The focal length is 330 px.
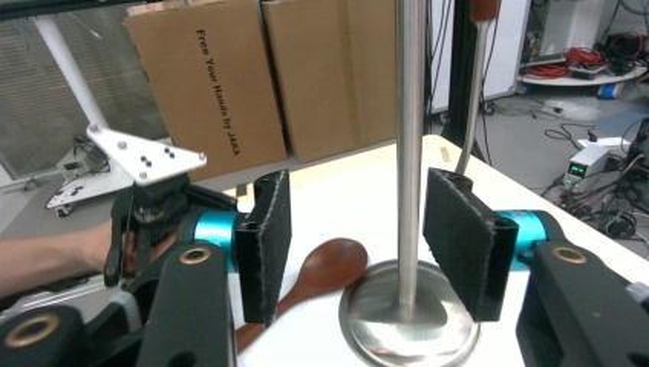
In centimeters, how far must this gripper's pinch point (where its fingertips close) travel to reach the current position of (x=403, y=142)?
14.9

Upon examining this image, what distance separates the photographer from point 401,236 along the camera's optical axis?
0.986ft

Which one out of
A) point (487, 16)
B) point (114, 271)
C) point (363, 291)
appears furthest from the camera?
point (363, 291)

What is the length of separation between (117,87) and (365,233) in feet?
8.389

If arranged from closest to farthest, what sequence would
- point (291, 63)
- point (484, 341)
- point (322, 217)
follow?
1. point (484, 341)
2. point (322, 217)
3. point (291, 63)

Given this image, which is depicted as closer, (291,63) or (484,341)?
(484,341)

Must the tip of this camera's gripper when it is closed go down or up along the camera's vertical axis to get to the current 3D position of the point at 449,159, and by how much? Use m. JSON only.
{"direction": "up", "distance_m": 0.050}

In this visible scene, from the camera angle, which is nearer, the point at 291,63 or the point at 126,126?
the point at 291,63

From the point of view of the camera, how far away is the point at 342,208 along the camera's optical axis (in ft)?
1.738

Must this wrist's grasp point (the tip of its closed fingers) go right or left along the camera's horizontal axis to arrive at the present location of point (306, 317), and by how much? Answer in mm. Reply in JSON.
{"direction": "left", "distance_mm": 29}

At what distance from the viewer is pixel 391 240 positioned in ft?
1.486

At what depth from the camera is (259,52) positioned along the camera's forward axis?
5.830ft

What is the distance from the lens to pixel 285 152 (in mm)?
2083

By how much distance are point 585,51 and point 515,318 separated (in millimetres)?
2830

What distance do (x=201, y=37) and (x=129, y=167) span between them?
1642 millimetres

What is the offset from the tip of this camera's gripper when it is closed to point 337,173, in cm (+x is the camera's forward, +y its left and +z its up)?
(52.5, -1.5, 2.4)

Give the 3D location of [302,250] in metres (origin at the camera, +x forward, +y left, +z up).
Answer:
(0.463, 0.031, -0.094)

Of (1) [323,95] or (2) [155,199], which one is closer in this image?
(2) [155,199]

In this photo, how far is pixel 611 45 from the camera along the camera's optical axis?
2.533 metres

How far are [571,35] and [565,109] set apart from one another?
64.8 cm

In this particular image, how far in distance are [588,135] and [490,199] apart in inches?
72.87

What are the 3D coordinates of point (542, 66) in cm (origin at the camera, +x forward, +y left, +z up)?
(245.9, -162.3, 86.6)

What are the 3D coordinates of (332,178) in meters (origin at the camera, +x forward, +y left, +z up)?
(0.611, -0.015, 0.008)

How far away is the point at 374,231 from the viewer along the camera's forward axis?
47.3 centimetres

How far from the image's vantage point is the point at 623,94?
7.521 ft

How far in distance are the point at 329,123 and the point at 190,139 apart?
31.85 inches

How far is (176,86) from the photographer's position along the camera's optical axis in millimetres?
1738
